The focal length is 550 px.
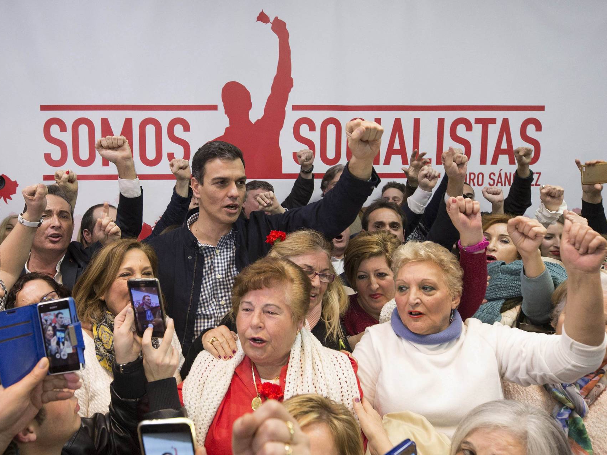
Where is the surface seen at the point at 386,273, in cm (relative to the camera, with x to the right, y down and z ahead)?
(42, 24, 280)

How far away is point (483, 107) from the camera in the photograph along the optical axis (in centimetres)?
429

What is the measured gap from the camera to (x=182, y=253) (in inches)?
114

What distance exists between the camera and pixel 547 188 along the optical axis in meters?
3.71

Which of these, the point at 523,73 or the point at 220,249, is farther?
the point at 523,73

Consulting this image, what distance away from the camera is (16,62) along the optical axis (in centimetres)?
392

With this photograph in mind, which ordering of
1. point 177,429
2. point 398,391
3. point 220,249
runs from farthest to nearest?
point 220,249 → point 398,391 → point 177,429

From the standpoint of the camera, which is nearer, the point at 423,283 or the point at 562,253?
the point at 562,253

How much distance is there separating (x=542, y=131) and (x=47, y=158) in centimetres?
378

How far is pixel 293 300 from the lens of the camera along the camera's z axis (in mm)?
1999

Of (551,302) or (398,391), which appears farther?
(551,302)

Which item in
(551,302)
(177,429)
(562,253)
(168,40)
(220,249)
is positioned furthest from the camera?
(168,40)

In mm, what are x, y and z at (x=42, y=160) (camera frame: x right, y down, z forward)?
(-1912, -488, 3988)

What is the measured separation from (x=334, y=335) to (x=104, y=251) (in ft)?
3.63

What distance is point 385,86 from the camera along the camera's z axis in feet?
13.8

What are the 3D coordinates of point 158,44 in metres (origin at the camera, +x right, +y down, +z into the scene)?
(-1.07, -1.34, 4.03)

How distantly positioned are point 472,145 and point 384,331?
2499 millimetres

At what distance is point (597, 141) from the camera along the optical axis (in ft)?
14.5

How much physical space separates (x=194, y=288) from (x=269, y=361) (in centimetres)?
92

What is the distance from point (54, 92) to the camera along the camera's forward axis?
3.95 meters

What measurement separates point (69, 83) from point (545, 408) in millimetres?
3643

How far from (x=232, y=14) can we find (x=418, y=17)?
4.61 feet

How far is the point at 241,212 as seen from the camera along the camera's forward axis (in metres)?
3.73
